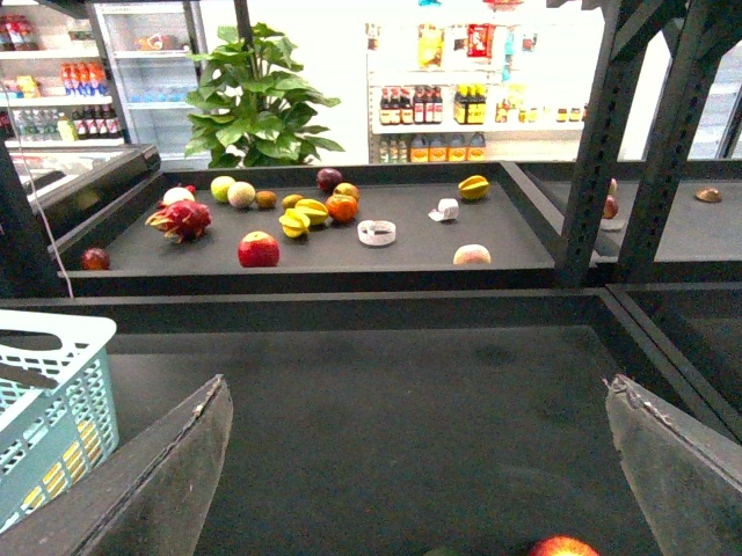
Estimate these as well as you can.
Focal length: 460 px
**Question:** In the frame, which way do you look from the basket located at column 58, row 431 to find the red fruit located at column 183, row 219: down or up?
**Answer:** up

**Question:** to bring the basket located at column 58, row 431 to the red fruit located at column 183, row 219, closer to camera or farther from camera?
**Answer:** farther

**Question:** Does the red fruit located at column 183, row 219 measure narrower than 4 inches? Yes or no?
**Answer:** no

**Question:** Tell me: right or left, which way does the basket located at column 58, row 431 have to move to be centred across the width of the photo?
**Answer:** right

